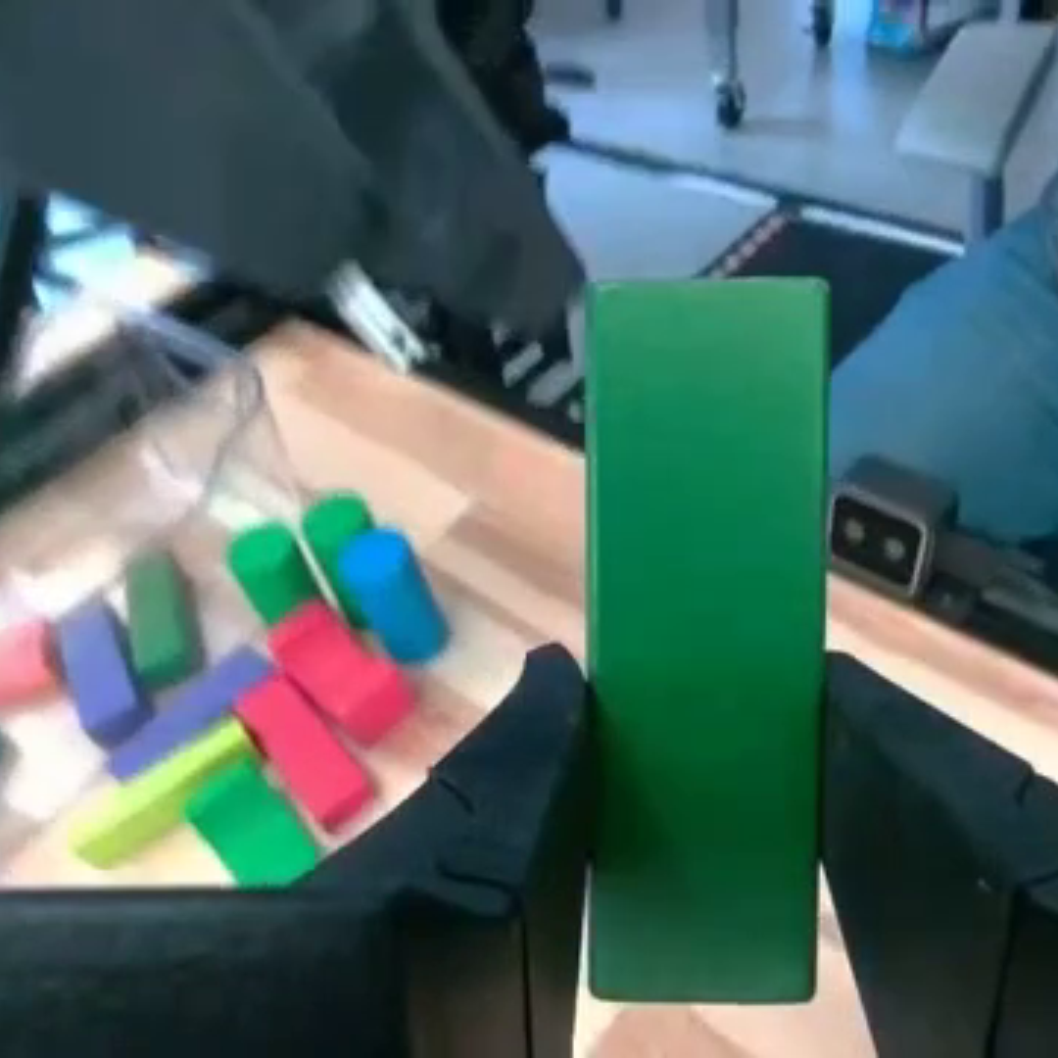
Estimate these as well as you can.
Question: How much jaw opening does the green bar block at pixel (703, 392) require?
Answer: 2.4 cm

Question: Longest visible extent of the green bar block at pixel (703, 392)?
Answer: 7.5 cm

